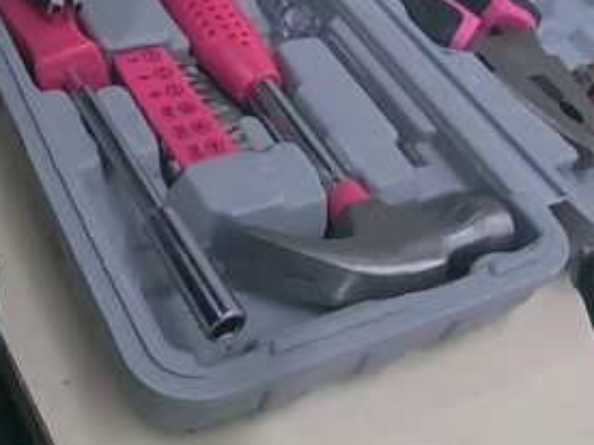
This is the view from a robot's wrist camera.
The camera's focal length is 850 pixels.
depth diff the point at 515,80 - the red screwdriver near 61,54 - 4.6 cm.
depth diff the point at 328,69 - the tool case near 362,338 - 6.4 cm.
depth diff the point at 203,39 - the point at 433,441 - 5.4 cm.
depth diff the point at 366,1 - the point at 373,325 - 8.5 cm.
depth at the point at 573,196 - 23.4 cm.
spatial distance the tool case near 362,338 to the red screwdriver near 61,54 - 11.1 cm.
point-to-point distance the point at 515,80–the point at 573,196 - 5.2 cm.
